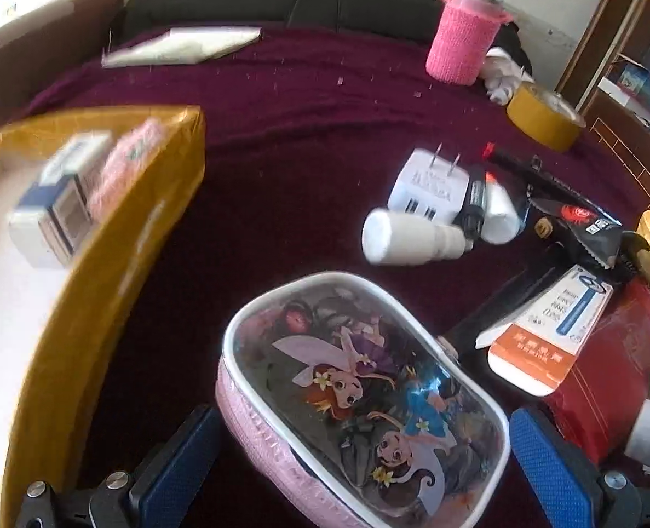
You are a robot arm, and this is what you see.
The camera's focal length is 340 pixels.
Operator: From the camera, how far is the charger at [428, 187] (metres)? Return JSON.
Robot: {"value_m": 0.179}
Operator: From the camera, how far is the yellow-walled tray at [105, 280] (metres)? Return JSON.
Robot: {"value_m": 0.110}
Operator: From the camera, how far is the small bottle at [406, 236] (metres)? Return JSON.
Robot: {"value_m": 0.155}
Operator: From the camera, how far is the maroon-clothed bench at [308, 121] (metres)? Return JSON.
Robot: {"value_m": 0.252}
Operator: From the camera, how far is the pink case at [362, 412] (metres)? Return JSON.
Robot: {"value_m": 0.088}
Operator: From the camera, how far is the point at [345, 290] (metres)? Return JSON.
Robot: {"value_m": 0.117}
